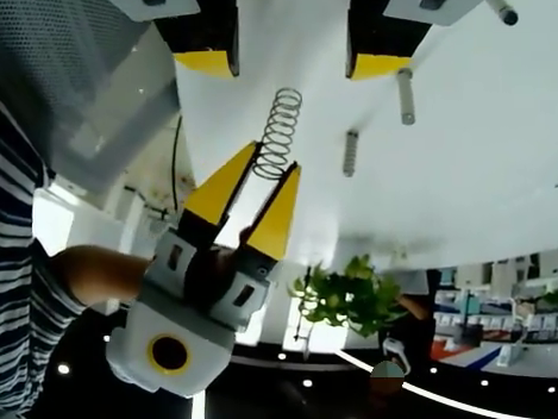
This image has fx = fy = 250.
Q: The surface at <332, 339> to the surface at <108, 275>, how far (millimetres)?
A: 5622 millimeters
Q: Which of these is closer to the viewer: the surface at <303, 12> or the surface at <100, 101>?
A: The surface at <303, 12>
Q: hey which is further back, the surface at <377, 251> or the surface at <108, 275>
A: The surface at <377, 251>
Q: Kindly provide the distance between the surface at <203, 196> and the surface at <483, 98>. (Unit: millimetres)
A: 263 millimeters
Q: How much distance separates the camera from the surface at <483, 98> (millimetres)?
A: 168 millimeters
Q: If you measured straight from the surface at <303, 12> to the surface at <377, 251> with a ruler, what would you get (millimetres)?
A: 942 millimeters
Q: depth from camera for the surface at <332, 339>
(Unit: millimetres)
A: 4957 millimeters
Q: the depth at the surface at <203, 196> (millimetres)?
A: 122 millimeters
